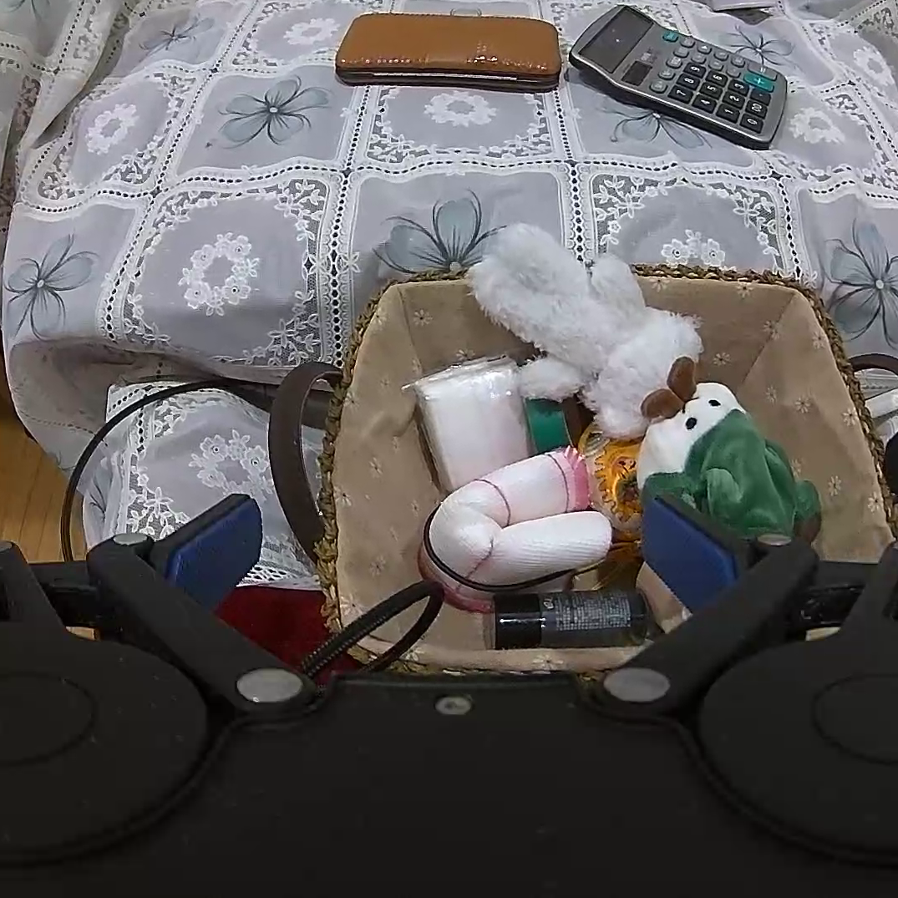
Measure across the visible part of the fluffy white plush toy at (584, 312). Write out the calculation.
True span ≈ 7.5 cm
Opposite edges: (525, 396), (620, 261)
Span in pixels = √((620 - 525)² + (396 - 261)²) = 165 px
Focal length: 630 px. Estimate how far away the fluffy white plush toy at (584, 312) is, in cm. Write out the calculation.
Depth = focal length × true span / span in pixels = 630 × 7.5 / 165 = 28.6 cm
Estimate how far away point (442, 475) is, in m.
0.300
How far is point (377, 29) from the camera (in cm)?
39.3
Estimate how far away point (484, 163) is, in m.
0.322
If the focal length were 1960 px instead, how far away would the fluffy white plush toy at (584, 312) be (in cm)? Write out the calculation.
Depth = focal length × true span / span in pixels = 1960 × 7.5 / 165 = 89.1 cm
